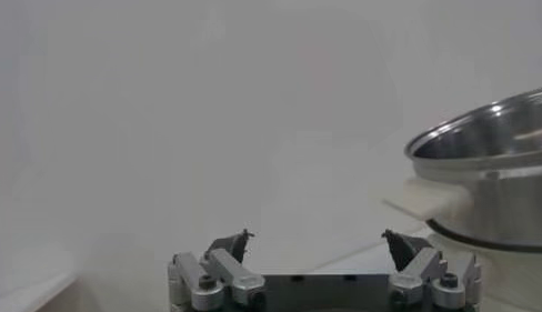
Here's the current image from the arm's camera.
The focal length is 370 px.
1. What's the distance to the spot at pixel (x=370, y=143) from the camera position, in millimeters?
687 millimeters
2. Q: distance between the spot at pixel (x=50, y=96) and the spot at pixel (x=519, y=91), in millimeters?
872 millimeters
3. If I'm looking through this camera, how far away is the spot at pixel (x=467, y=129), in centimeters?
42.6 centimeters
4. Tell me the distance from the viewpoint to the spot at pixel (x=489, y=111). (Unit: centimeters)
42.8 centimeters
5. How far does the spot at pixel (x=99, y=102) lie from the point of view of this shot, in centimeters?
70.4 centimeters
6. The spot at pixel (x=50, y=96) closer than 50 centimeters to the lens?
No
